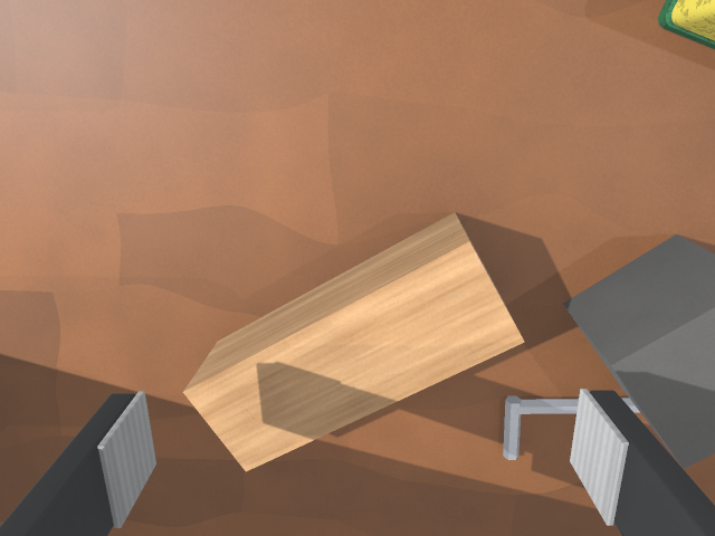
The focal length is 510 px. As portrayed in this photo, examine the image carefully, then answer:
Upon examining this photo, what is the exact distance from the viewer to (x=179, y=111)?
0.498 ft

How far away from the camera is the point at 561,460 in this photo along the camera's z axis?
18.5 centimetres

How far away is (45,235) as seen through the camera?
0.168 metres

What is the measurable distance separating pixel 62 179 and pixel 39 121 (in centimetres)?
1.8

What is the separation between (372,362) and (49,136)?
0.393 feet

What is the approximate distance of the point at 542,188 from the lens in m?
0.153

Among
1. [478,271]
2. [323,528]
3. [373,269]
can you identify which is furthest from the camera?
[323,528]

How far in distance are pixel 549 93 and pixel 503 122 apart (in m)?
0.014

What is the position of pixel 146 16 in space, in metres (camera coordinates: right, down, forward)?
(-0.059, -0.071, 0.144)

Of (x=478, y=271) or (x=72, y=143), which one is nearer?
(x=478, y=271)

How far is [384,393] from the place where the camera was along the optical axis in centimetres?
14.3

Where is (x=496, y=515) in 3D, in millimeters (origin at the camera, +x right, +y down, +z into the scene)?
(53, 94, 195)

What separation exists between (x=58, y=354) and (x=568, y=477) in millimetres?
189

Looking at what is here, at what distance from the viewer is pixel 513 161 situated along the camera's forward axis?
0.150 metres

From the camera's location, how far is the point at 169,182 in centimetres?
15.9

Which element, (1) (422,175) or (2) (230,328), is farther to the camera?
(2) (230,328)

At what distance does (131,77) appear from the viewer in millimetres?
149
